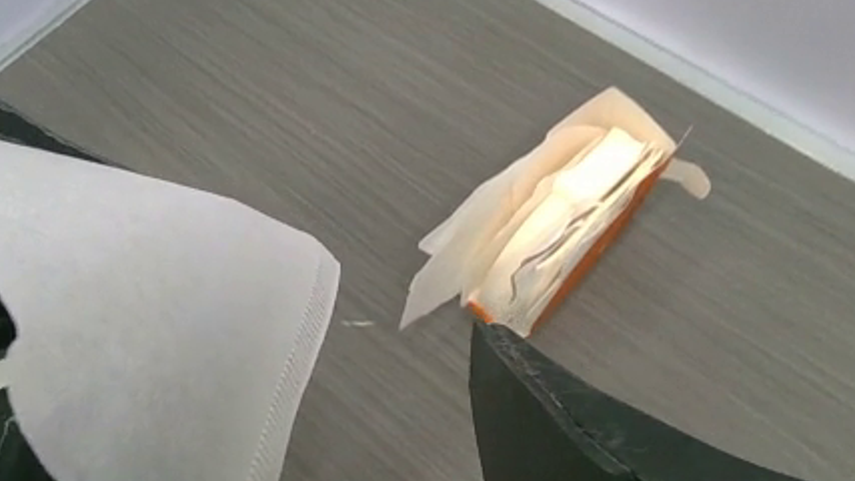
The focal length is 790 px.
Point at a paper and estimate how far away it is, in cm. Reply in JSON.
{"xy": [521, 233], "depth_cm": 50.3}
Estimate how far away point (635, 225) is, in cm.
58.6
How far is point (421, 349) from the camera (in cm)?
56.2
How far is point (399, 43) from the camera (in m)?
0.692
